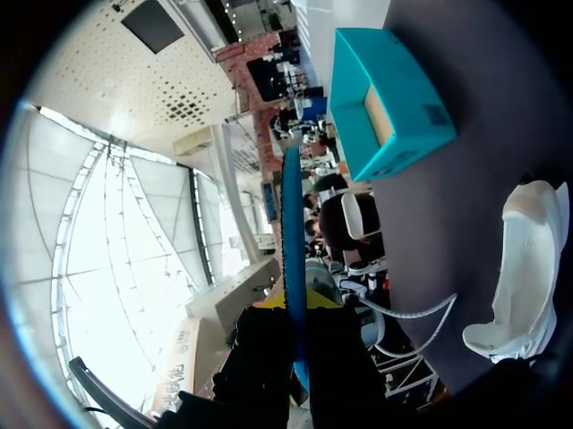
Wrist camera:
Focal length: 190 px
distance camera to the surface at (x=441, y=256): 0.36 m
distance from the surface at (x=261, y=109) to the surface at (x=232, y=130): 1.32 m
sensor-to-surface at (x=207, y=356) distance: 3.38 m
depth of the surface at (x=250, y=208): 7.82 m
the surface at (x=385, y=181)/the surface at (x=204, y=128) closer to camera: the surface at (x=385, y=181)
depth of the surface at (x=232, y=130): 6.07 m
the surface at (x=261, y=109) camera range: 5.88 m
